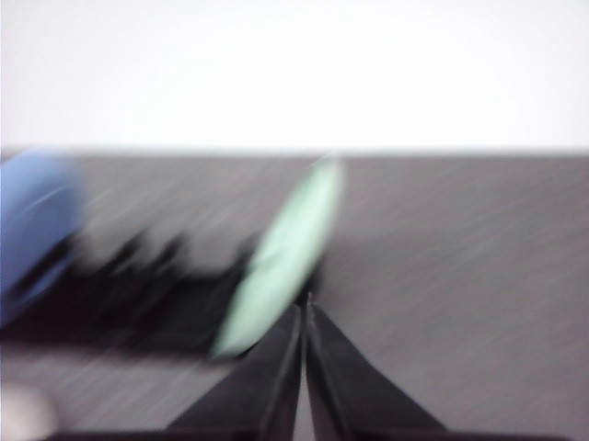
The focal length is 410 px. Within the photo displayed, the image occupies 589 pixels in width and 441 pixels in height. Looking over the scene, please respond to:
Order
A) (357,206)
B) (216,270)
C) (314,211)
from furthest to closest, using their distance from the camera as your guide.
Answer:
1. (357,206)
2. (216,270)
3. (314,211)

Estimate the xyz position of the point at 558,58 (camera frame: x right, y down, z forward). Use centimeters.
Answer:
(39.6, -25.0, 64.6)

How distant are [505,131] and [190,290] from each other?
579mm

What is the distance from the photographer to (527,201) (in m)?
0.629

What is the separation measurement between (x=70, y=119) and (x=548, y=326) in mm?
900

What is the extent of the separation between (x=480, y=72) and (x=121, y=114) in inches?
26.18

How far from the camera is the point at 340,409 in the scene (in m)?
0.072

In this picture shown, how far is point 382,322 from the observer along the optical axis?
452 mm

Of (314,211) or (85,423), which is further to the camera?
(85,423)

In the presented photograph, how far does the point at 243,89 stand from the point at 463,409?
2.028ft

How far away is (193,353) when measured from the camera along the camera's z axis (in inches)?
16.20

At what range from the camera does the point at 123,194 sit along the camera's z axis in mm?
747

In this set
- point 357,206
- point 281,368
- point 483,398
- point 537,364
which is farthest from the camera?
point 357,206

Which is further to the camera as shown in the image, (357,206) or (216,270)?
(357,206)

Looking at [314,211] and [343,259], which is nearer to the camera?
[314,211]

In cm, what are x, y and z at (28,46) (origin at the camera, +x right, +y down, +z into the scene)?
(-51.8, -32.8, 78.7)

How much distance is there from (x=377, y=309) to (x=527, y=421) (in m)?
0.172

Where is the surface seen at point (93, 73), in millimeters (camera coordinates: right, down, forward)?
(-397, -277, 796)

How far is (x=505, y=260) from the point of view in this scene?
0.521 metres

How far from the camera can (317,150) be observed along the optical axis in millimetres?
798

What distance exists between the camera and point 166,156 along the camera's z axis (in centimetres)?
86.3

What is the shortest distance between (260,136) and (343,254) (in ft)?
1.149

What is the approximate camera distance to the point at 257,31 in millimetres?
704
